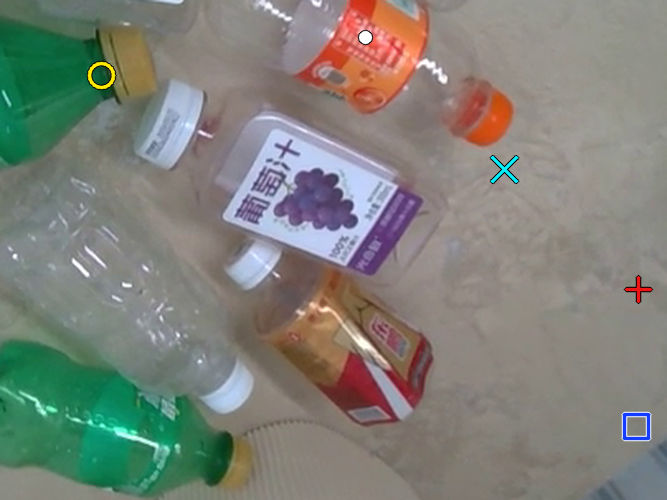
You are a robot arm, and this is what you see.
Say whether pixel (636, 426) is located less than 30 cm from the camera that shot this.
No
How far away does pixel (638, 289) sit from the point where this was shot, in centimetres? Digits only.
48.4
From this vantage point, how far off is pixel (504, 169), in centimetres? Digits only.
39.4
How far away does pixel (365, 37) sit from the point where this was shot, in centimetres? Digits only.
26.5
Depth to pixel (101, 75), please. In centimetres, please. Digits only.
26.3
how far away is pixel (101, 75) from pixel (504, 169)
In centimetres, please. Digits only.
24.0
